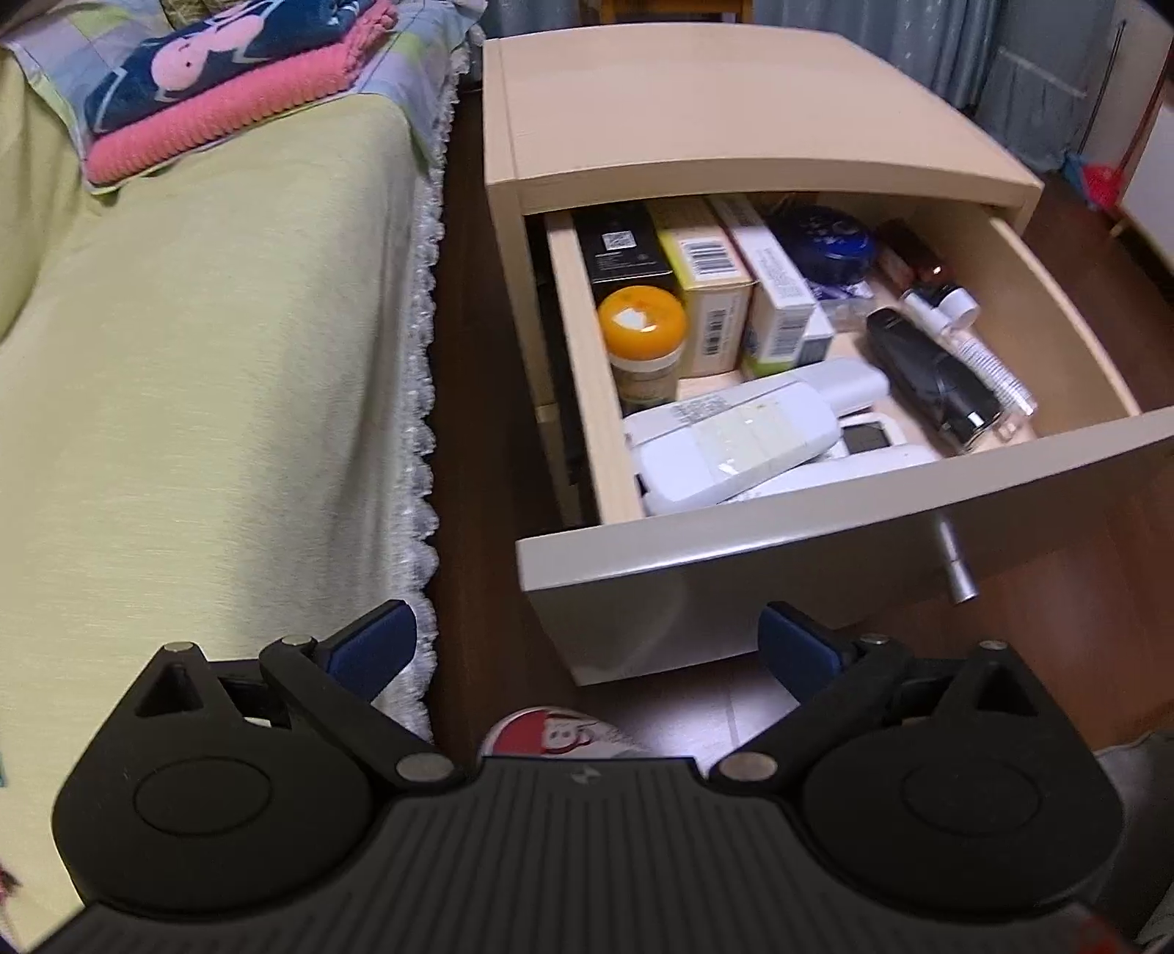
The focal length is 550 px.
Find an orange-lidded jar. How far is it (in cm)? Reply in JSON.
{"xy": [642, 319], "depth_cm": 25.2}
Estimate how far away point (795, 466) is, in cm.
26.4
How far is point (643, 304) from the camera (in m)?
0.256
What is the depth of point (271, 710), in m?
0.081
